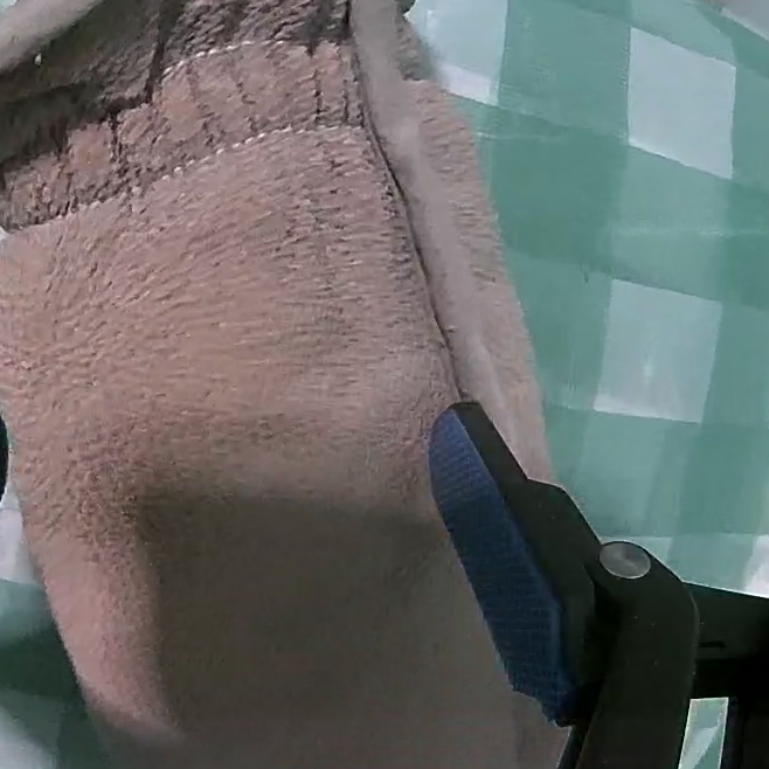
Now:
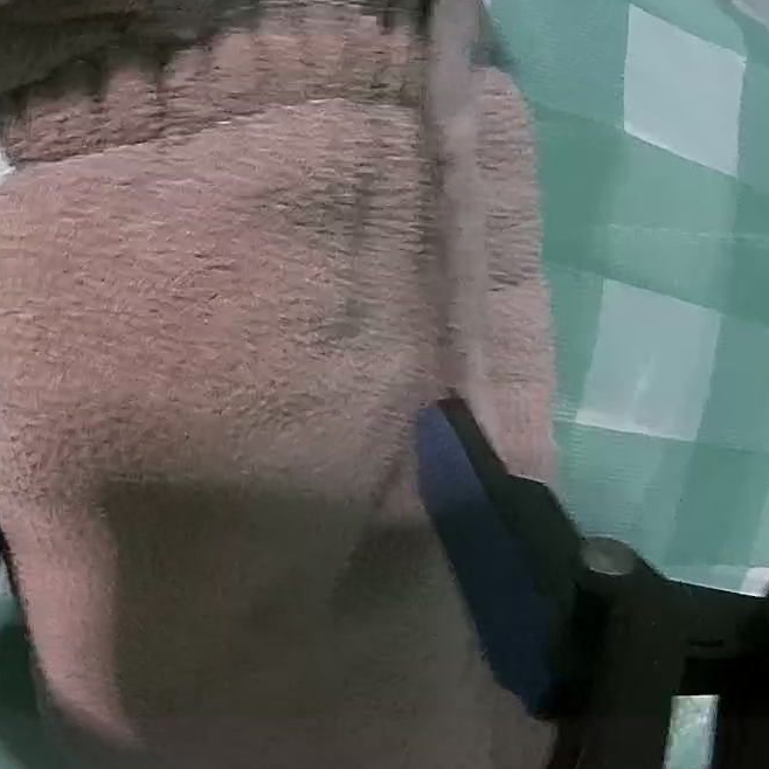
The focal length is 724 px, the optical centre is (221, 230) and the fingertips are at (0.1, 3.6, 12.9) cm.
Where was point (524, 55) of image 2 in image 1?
[526, 76]
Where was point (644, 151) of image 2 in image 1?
[642, 159]
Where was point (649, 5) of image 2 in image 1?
[643, 22]
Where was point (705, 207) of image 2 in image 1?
[701, 207]
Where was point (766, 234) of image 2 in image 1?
[759, 228]
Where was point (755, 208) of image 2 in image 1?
[748, 205]
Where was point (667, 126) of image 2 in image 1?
[664, 135]
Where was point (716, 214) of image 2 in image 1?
[712, 213]
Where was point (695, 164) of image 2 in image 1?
[691, 168]
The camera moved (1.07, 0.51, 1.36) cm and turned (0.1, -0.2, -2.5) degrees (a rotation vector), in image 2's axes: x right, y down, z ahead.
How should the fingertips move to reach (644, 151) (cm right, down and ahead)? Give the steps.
In image 1: (642, 159)
Lens distortion: too large to triangulate
Depth ≈ 13.4 cm
Right of the camera ≈ 9.0 cm
Down from the camera ≈ -1.7 cm
Offset = (right, down, depth) - fingertips = (9.0, -1.7, 13.4) - (0.1, 3.6, 12.9) = (8.9, -5.3, 0.5) cm
If I closed now, would that point be between the fingertips? no
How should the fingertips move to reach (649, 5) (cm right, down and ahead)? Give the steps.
In image 1: (643, 22)
Lens distortion: too large to triangulate
Depth ≈ 13.6 cm
Right of the camera ≈ 9.6 cm
Down from the camera ≈ -5.1 cm
Offset = (right, down, depth) - fingertips = (9.6, -5.1, 13.6) - (0.1, 3.6, 12.9) = (9.5, -8.7, 0.7) cm
If I closed now, would that point be between the fingertips? no
